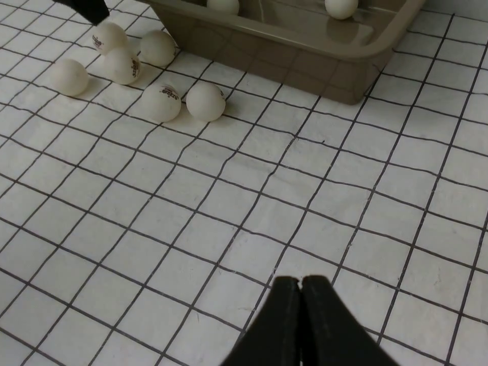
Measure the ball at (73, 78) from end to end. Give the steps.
Actual size ≈ 4.3 cm
Endpoints: (51, 71), (87, 83)
Apparent size = √((87 − 51)² + (83 − 71)²) = 38 px
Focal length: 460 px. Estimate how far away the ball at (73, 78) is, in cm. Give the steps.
Distance from the camera = focal length × actual size ÷ apparent size = 460 × 4.3 ÷ 38 = 52.1 cm
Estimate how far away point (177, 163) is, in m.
0.472
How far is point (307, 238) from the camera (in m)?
0.405
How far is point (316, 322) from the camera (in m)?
0.091
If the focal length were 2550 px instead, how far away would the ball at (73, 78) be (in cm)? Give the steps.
Distance from the camera = focal length × actual size ÷ apparent size = 2550 × 4.3 ÷ 38 = 288.6 cm
